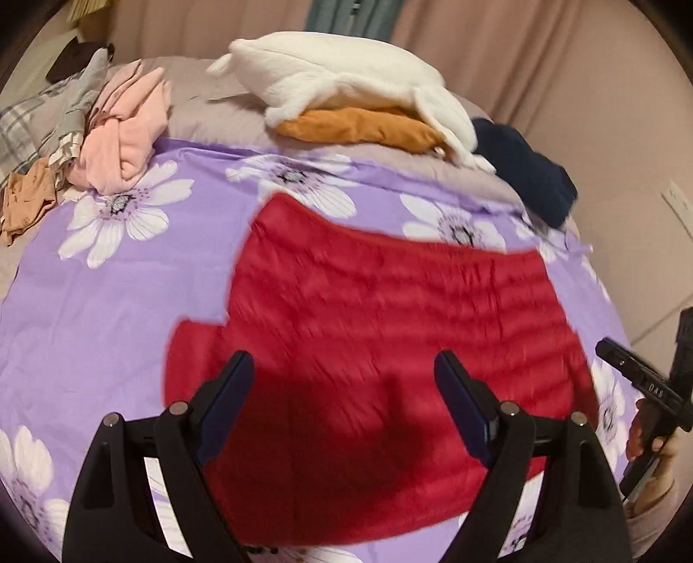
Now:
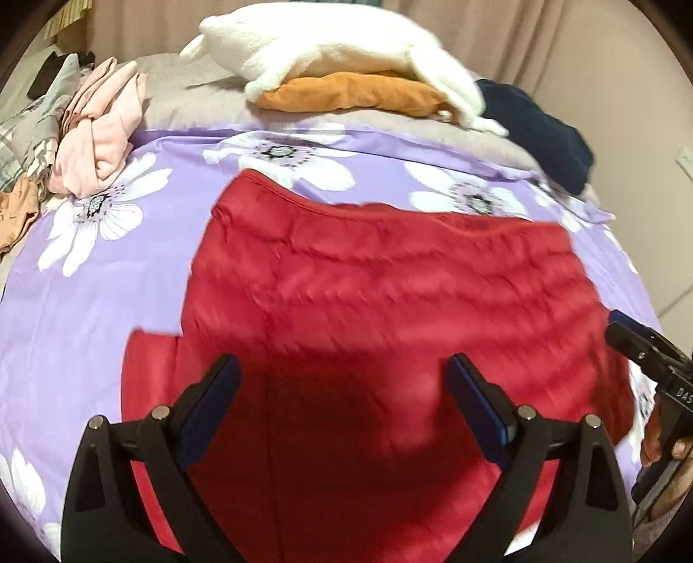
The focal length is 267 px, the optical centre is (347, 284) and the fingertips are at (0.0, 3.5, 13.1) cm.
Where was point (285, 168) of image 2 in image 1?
[298, 193]
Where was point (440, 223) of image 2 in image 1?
[428, 249]
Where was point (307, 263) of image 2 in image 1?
[323, 272]
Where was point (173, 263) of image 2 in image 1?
[199, 268]
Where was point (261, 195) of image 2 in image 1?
[291, 214]
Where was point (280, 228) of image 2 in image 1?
[304, 242]
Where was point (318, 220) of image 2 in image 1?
[334, 239]
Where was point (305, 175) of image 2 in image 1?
[314, 200]
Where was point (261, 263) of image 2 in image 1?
[288, 269]
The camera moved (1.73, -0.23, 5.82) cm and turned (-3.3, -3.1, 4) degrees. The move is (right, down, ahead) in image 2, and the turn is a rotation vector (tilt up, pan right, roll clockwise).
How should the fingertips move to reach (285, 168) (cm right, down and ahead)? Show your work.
Same point in image 1: (298, 193)
Lens distortion: too large to triangulate
Estimated depth ≈ 29.6 cm
Right of the camera ≈ -7.5 cm
Down from the camera ≈ -14.0 cm
Offset = (right, down, depth) − fingertips = (-7.5, -14.0, 29.6) − (0.0, 3.5, 13.1) = (-7.5, -17.5, 16.5) cm
Would closing now pinch that exact spot? no
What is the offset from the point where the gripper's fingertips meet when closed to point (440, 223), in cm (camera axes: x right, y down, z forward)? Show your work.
Same point in image 1: (428, 249)
Lens distortion: too large to triangulate
Estimated depth ≈ 19.2 cm
Right of the camera ≈ 7.1 cm
Down from the camera ≈ -4.7 cm
Offset = (right, down, depth) − fingertips = (7.1, -4.7, 19.2) − (0.0, 3.5, 13.1) = (7.1, -8.2, 6.1) cm
Would closing now pinch that exact spot? no
